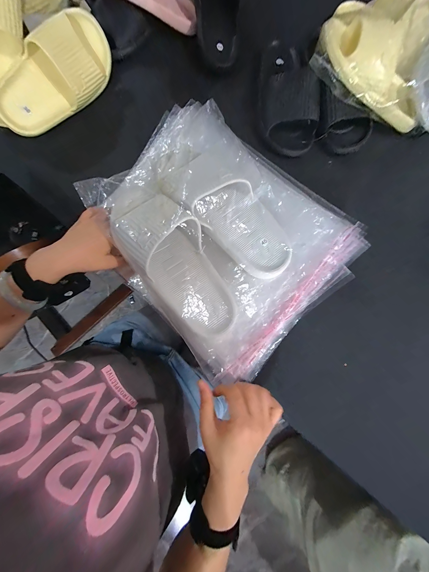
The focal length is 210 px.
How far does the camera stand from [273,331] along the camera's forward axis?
1.091ft

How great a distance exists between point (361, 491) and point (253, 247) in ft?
2.669

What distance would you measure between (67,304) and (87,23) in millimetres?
1082

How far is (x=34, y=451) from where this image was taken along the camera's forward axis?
0.183m

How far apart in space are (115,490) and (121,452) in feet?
0.103

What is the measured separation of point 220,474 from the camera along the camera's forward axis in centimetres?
26.2

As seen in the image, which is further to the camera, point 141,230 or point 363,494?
point 363,494

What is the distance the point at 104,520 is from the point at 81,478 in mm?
38

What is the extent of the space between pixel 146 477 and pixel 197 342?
0.529 feet

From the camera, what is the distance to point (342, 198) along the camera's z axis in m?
0.454

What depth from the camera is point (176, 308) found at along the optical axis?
0.326 meters

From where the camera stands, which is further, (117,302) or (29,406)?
(117,302)

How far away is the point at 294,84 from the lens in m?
0.396

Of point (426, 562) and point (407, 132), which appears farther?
point (426, 562)

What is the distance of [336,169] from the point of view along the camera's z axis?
1.433ft

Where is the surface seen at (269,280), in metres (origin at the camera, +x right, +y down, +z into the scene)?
(0.092, -0.010, 0.357)

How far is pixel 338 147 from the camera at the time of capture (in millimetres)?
424

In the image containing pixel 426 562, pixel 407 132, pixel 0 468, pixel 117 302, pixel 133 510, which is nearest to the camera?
pixel 0 468

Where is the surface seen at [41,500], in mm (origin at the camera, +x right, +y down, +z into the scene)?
(-130, 161, 160)

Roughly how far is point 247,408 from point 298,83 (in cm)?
55.3

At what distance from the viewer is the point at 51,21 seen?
36.2 cm

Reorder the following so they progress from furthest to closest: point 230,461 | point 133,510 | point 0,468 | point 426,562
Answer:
point 426,562 > point 230,461 > point 133,510 > point 0,468

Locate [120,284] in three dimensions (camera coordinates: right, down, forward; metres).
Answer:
(-0.518, -0.008, 1.177)
